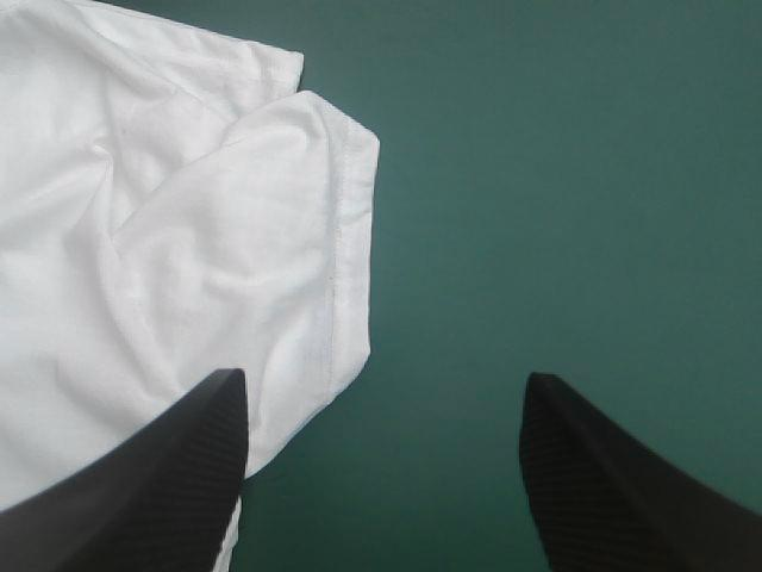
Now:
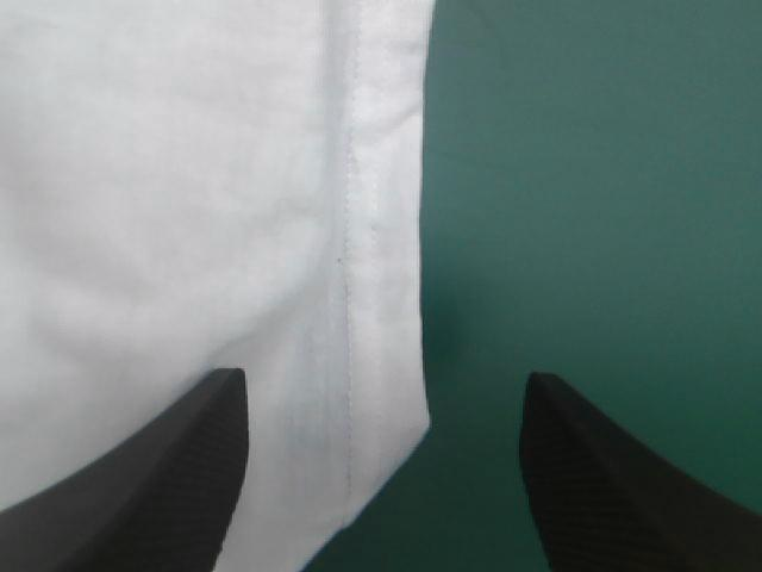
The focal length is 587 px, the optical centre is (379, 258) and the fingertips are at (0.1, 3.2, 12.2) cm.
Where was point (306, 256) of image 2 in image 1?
[316, 267]
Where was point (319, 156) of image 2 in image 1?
[325, 224]
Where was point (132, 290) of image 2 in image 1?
[243, 273]
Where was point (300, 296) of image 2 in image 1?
[312, 287]
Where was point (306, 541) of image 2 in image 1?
[307, 402]
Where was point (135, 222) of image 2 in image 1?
[247, 246]
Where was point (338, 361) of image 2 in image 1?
[328, 320]
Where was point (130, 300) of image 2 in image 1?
[244, 277]
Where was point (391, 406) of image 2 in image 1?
[352, 343]
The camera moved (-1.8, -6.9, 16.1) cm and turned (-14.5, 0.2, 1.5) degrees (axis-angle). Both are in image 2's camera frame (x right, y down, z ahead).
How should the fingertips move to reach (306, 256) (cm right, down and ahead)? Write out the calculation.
In image 1: (316, 267)
Lens distortion: small
Without the rotation = (316, 267) rotated by (14.5, -0.2, -1.5) degrees = (310, 118)
Disparity in y = 118 - 256 = -138 px
Pixels from centre = 118 - 258 = -140 px
Depth = (focal length * move down - pixels from centre * move ahead) / disparity = (587 * (-6.9) - (-140) * 16.1) / (-138) = (-4050.3 - (-2254)) / (-138) = -1796.3 / (-138) = 13.0 cm
Right of the camera = (x - centre x) * depth / focal length = (306 - 379) * 13.0 / 587 = -1.6 cm
Down from the camera = (y - centre y) * depth / focal length = (256 - 258) * 13.0 / 587 = 0.0 cm
From the fingertips = (right, down, depth) - fingertips = (-1.6, 0.0, 13.0) - (0.1, 3.2, 12.2) = (-1.7, -3.2, 0.8) cm
If I closed now, would that point be between the fingertips? no
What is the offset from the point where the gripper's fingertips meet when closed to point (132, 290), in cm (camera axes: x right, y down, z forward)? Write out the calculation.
In image 1: (243, 273)
Lens distortion: small
Without the rotation = (243, 273) rotated by (14.5, -0.2, -1.5) degrees = (236, 126)
Disparity in y = 126 - 290 = -164 px
Pixels from centre = 126 - 258 = -132 px
Depth = (focal length * move down - pixels from centre * move ahead) / disparity = (587 * (-6.9) - (-132) * 16.1) / (-164) = (-4050.3 - (-2125.2)) / (-164) = -1925.1 / (-164) = 11.7 cm
Right of the camera = (x - centre x) * depth / focal length = (132 - 379) * 11.7 / 587 = -4.9 cm
Down from the camera = (y - centre y) * depth / focal length = (290 - 258) * 11.7 / 587 = 0.6 cm
From the fingertips = (right, down, depth) - fingertips = (-4.9, 0.6, 11.7) - (0.1, 3.2, 12.2) = (-5.0, -2.6, -0.5) cm
If I closed now, would that point be between the fingertips? no
